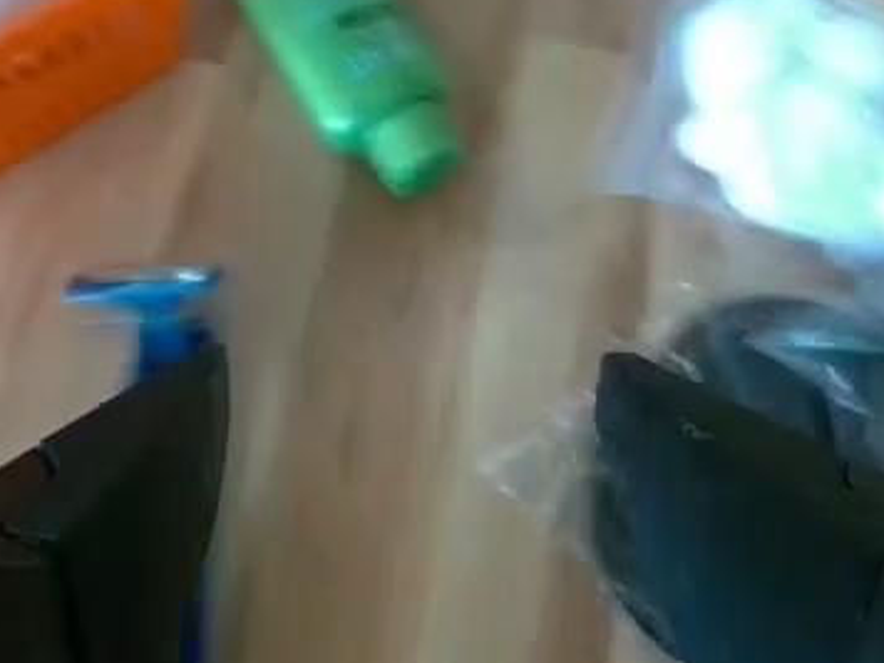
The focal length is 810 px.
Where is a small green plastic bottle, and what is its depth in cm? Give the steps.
Location: (346, 36)
Endpoints: (285, 84), (404, 7)
Apparent size = sqrt((404 - 285)^2 + (84 - 7)^2) = 142 px
Physical size: about 3.9 cm
Depth = focal length * physical size / apparent size = 810 * 3.9 / 142 = 22.2 cm
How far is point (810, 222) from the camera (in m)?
0.208
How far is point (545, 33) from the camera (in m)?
0.245
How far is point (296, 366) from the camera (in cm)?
20.8
